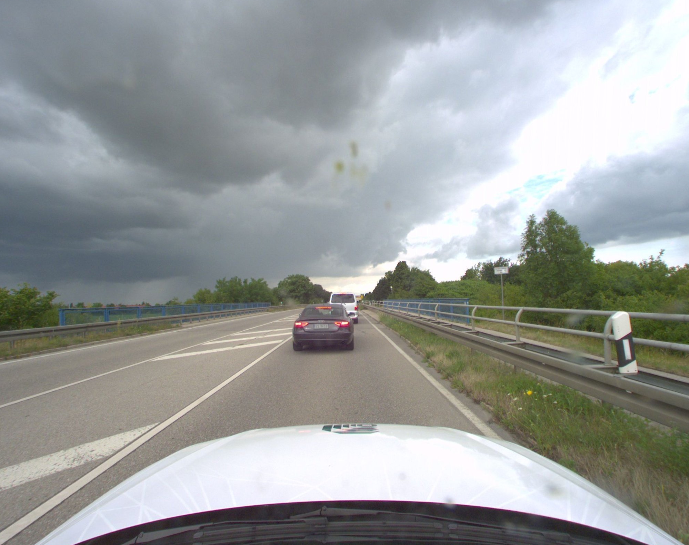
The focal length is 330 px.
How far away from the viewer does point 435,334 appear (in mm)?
11025

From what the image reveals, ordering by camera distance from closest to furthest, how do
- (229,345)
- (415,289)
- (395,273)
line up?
1. (229,345)
2. (415,289)
3. (395,273)

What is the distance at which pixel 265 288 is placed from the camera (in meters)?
47.6

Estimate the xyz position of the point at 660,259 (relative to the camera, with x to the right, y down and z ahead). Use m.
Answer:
(12.36, -0.48, 13.10)

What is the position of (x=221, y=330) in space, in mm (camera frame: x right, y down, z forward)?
(-6402, 3012, 17225)

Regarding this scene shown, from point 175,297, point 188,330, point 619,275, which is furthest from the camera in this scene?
point 175,297

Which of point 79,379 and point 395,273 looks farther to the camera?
point 395,273

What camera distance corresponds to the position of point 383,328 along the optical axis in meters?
17.0

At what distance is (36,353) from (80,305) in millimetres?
8227

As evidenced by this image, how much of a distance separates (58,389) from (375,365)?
5.93 meters

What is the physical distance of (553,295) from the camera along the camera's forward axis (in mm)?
13085

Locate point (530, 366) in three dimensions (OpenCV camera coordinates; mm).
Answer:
(2562, 1278, 4513)

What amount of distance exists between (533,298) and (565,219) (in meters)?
3.51

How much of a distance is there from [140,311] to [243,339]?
886 centimetres

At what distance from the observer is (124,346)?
11.6 m

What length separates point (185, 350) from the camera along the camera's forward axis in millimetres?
10239

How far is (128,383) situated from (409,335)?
27.1 feet

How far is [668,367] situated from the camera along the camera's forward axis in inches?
239

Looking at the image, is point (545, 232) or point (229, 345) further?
point (545, 232)

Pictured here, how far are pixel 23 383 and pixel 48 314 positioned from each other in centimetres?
1325

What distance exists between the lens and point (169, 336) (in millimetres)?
14641

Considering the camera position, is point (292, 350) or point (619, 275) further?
point (619, 275)

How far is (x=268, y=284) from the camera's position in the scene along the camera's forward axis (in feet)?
170
